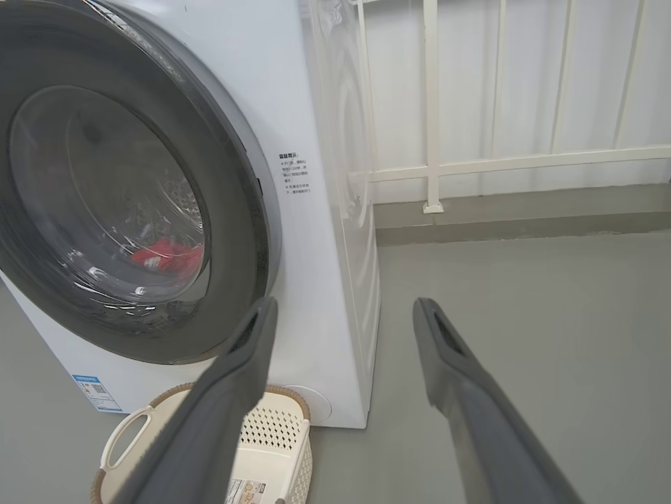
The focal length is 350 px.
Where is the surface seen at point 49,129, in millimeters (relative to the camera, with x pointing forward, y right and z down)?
(479, -400, -172)

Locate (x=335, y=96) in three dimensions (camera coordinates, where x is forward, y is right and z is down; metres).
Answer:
(0.468, -0.002, -0.204)

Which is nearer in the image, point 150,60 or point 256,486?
point 150,60

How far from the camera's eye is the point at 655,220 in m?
1.097

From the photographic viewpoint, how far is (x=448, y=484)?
1.689 feet

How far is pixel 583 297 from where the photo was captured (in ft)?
2.892

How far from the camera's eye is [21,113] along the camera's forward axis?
43.5 cm

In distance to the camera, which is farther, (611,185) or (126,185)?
(611,185)

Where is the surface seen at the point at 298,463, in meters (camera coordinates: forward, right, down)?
(0.445, -0.051, 0.289)

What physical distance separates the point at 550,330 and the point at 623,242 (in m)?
0.552

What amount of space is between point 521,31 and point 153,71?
4.136 ft

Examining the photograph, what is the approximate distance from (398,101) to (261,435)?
46.40 inches

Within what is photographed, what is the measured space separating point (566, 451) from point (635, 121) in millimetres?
1241

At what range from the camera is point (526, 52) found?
1178 millimetres

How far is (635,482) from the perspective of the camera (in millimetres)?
472

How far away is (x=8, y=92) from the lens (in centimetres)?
40.5

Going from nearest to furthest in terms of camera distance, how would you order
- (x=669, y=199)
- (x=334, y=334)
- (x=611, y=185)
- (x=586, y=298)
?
(x=334, y=334) → (x=586, y=298) → (x=669, y=199) → (x=611, y=185)

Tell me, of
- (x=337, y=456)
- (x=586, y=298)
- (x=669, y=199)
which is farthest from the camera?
(x=669, y=199)

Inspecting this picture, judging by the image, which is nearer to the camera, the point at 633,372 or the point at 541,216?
the point at 633,372

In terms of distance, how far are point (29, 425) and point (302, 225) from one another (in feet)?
2.859

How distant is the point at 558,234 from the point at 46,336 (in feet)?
4.734

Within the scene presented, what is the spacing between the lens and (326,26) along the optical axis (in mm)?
433

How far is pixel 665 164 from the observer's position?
4.185 feet
